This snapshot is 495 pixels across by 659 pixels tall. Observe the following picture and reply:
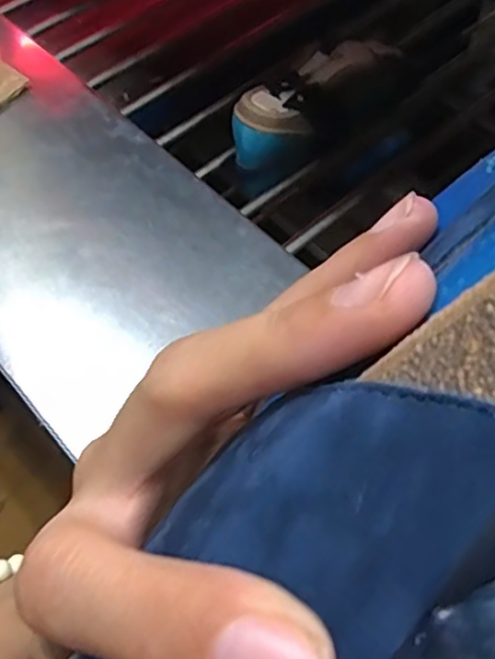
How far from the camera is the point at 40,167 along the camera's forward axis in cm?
57.1

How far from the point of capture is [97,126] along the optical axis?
23.85 inches

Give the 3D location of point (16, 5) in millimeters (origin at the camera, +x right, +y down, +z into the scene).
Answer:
(-305, -427, 821)

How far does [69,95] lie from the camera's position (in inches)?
25.24

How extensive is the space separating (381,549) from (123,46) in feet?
2.85

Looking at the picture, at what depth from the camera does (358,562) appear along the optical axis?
8.0 cm

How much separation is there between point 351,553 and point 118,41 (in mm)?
862

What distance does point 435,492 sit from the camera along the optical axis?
0.08 m

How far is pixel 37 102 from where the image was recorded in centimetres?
63.1

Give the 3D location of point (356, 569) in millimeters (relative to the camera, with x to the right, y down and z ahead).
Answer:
(13, 30, 80)

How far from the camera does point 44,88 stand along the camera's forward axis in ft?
2.12

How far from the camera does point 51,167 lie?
0.57 m

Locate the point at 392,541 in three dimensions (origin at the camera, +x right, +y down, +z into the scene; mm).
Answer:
(17, 26, 78)

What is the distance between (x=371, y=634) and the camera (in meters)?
0.08

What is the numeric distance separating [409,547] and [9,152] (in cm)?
59.8
